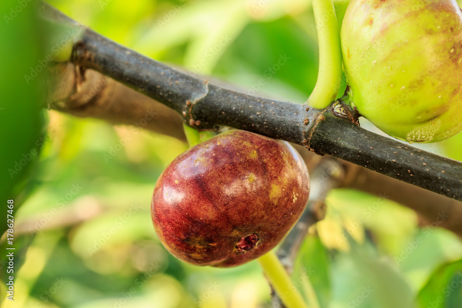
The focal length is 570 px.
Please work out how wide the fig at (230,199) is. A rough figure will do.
47mm.
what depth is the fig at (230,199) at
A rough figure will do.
160mm.
